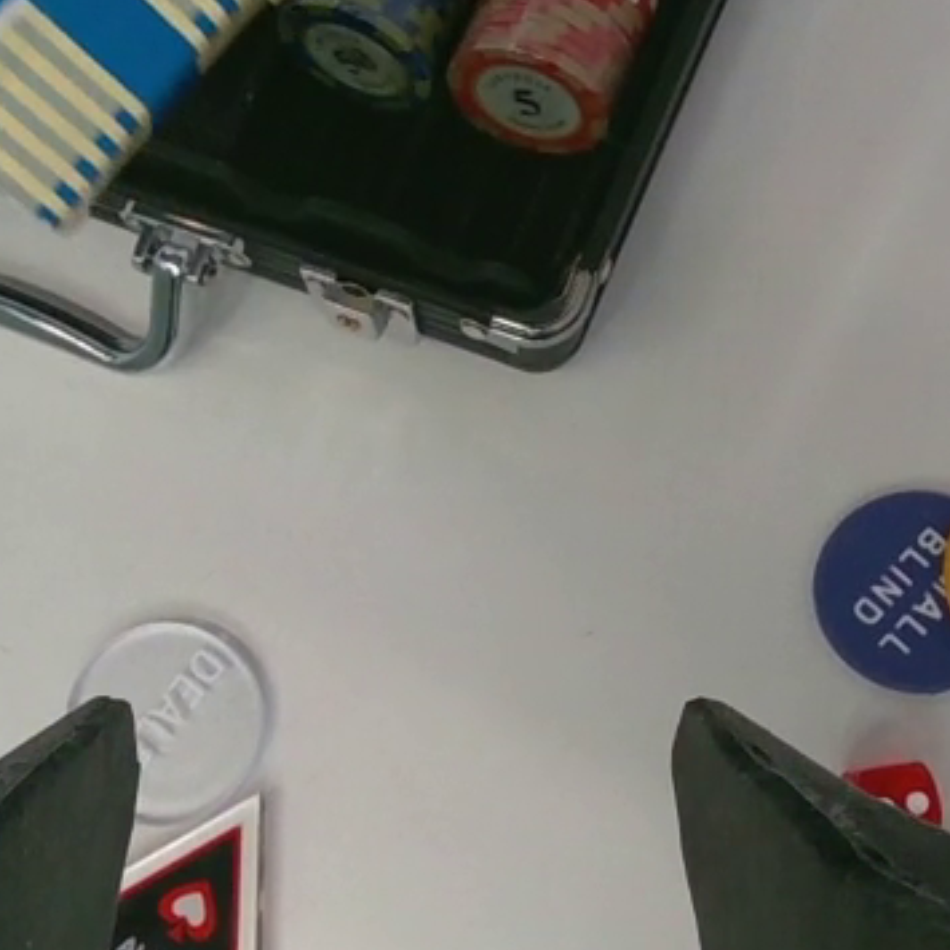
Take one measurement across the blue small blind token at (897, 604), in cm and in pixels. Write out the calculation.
Actual size: about 4.6 cm
Opposite edges: (880, 498), (912, 691)
Size in pixels = sqrt((912 - 880)^2 + (691 - 498)^2) = 196 px
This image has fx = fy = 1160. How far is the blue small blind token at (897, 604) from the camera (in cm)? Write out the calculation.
Depth = focal length * actual size / size in pixels = 1160 * 4.6 / 196 = 27.2 cm
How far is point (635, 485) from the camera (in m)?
0.284
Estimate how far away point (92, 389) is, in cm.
30.6
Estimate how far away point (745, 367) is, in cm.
28.5
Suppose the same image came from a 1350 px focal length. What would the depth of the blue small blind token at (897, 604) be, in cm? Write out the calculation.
Depth = focal length * actual size / size in pixels = 1350 * 4.6 / 196 = 31.7 cm
